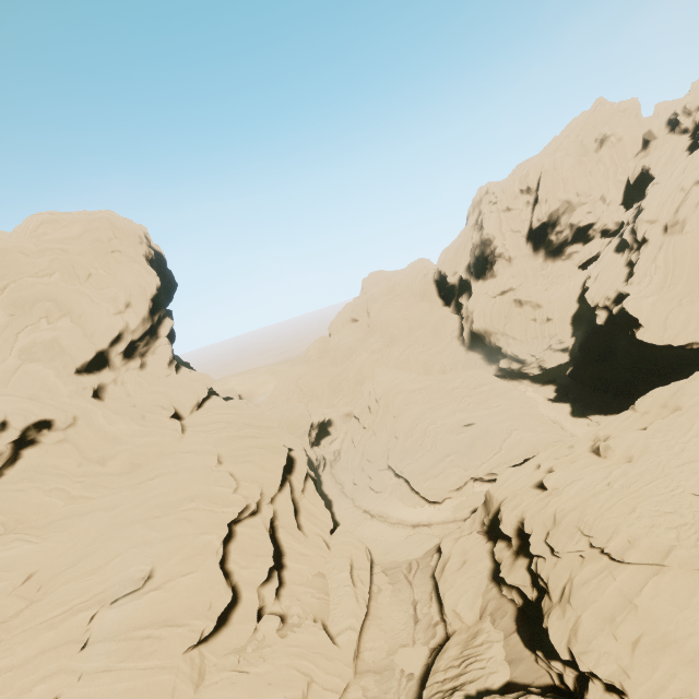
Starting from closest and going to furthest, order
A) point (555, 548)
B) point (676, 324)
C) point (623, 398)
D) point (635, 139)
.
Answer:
point (555, 548), point (676, 324), point (623, 398), point (635, 139)

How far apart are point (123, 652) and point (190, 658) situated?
351 cm

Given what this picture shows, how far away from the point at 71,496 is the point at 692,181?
244ft

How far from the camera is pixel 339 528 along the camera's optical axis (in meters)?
35.5

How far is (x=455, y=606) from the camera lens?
23953 mm

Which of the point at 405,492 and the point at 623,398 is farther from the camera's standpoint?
the point at 623,398

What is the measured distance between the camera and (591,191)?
60.7 meters

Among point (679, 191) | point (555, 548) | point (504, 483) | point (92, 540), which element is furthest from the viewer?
point (679, 191)

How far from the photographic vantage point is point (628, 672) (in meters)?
12.6

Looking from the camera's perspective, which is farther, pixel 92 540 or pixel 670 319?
pixel 670 319

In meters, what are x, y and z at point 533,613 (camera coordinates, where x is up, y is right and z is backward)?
(-15.12, 10.55, -20.03)

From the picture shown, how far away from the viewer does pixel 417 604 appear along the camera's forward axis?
30.3 meters

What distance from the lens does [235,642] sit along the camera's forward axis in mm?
21906

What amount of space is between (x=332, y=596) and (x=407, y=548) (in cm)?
1310

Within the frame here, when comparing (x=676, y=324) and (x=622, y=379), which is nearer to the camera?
(x=676, y=324)

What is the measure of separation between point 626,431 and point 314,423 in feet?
142

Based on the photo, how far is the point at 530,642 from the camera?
19000 mm

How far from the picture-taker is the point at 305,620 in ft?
81.5

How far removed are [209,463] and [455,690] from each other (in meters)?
21.3

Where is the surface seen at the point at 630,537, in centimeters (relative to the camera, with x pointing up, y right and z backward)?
(-894, 1334, -1658)

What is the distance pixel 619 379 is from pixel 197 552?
58.9 m

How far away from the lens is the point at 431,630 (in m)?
27.1

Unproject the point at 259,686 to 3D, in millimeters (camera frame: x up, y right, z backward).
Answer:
(-19176, -5128, -19891)
